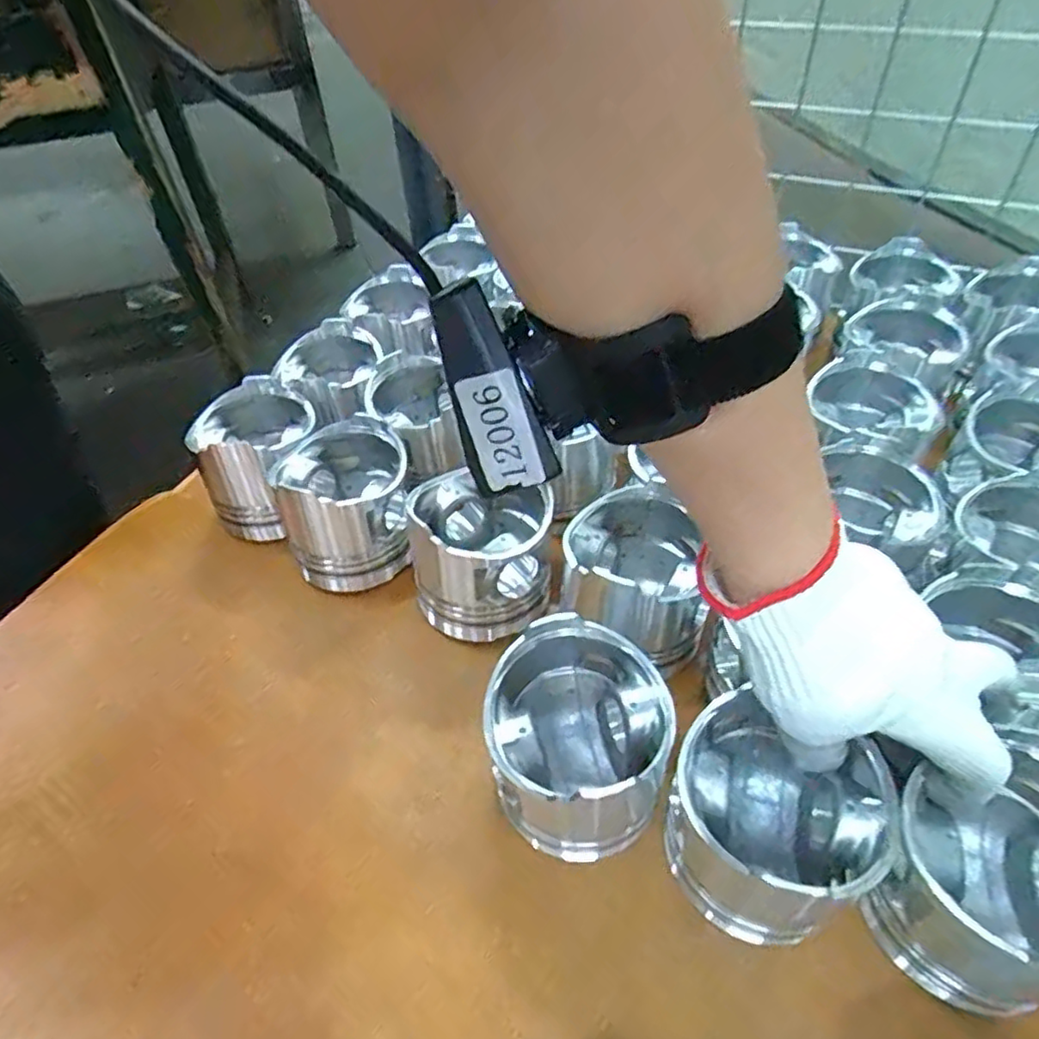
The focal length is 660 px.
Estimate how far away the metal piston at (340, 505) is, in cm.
46.2
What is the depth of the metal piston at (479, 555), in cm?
43.3
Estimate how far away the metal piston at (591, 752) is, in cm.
33.3
